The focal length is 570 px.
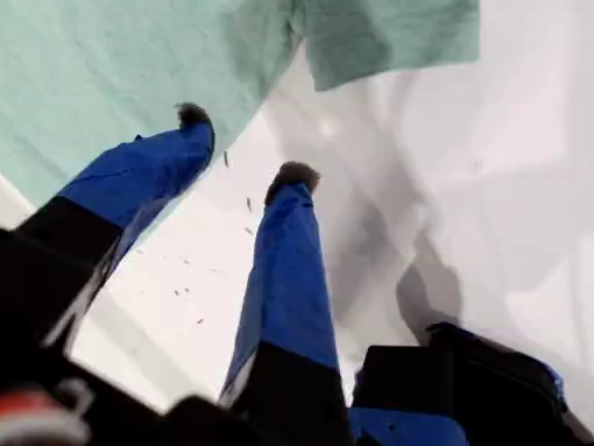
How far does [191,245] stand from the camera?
0.356 meters

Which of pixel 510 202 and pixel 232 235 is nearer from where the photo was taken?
pixel 510 202

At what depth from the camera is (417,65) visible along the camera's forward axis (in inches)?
10.08

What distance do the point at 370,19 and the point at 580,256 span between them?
0.452 feet

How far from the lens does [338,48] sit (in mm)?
264

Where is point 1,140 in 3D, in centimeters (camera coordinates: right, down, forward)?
(-18.9, -5.3, 35.8)

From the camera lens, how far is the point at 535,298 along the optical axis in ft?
0.894

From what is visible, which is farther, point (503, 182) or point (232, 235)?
point (232, 235)

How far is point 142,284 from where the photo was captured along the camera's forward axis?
0.378 metres

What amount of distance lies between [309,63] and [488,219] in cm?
11.4

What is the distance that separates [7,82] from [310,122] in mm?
189

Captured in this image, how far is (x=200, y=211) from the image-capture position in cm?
34.5

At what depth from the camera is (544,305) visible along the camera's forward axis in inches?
10.70

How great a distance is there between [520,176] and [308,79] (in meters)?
0.112

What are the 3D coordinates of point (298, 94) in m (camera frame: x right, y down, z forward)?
(0.001, -0.067, 0.299)

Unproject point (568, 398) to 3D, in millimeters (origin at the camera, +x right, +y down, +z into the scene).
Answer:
(131, 85, 288)

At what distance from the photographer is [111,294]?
387 mm

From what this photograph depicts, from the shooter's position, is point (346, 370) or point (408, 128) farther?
point (346, 370)

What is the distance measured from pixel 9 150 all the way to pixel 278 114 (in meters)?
0.183

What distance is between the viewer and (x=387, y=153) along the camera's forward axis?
0.277m

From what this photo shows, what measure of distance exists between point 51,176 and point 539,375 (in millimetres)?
300
